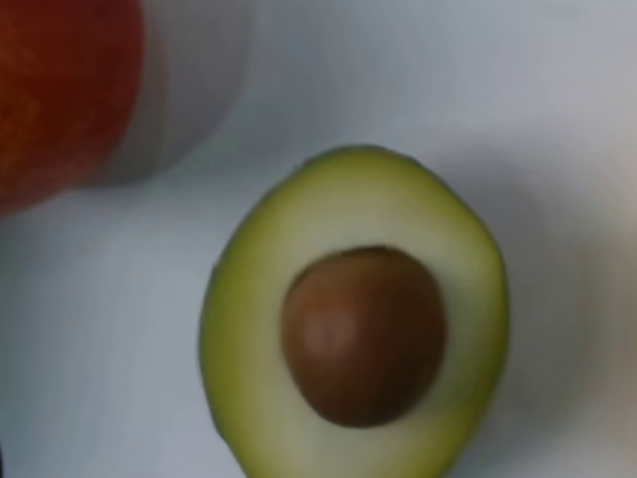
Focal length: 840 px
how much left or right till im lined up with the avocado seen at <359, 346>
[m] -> right by 0.010 m
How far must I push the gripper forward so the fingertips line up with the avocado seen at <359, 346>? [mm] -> 42 mm
